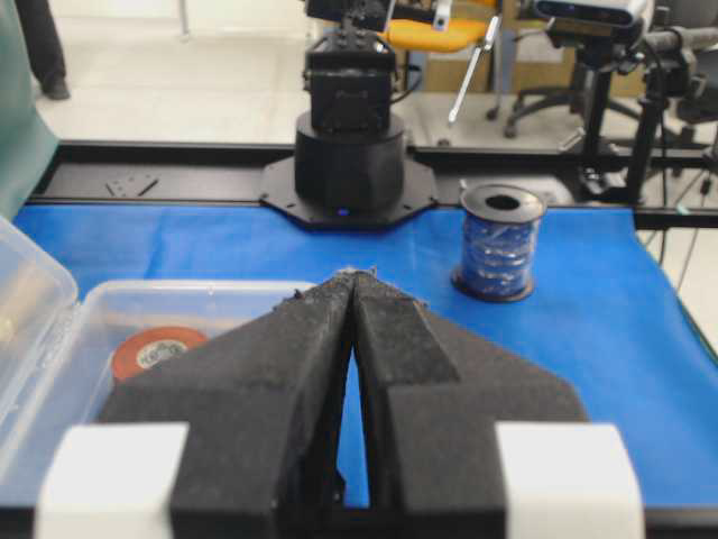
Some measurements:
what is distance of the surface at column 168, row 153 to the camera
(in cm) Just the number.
86.1
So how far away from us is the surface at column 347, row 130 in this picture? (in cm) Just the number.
70.4
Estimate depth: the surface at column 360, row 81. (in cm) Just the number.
67.2
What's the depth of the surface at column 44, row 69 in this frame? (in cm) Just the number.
297.3
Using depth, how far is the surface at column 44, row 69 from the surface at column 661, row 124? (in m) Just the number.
2.791
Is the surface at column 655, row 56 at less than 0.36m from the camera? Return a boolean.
false
